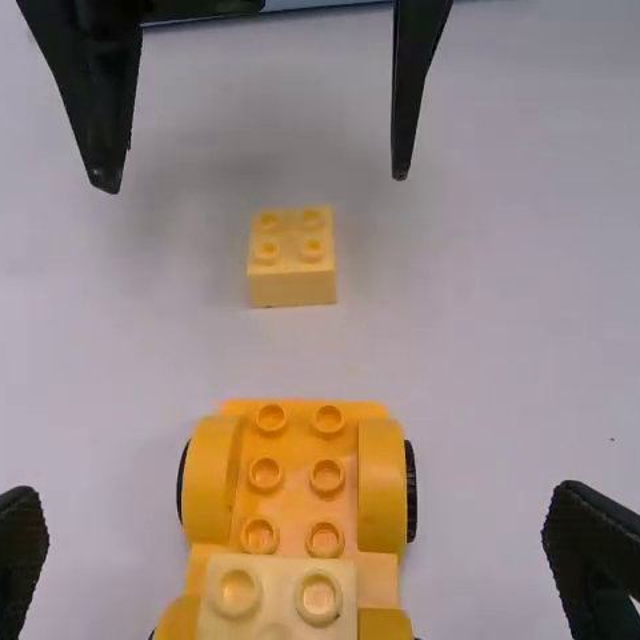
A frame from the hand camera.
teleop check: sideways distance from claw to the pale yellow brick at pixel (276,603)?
4 mm left

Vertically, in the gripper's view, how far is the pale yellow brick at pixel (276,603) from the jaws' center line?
24 mm down

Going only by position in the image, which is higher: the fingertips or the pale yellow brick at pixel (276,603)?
the fingertips

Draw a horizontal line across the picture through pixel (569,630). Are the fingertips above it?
yes

